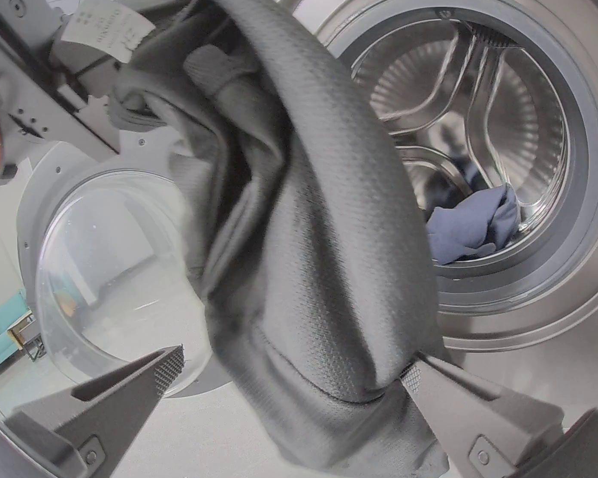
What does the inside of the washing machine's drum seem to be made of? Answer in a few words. Shiny metal, probably stainless steel
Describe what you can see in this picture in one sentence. A grey piece of clothing hangs in front of an open front-loading washing machine with a blue garment at the opening of its drum, and gripper jaws reach in from the bottom of the view.
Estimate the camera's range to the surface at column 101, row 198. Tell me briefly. Estimated at 214 millimeters.
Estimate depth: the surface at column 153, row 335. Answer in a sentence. That's 281 millimeters.
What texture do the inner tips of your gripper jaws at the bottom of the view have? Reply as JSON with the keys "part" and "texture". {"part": "gripper jaw tips", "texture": "small raised bumps in a grid-like pattern"}
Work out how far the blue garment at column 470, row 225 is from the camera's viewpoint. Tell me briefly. Close to 286 millimeters.
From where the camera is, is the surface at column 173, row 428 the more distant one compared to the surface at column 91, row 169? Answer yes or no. Yes.
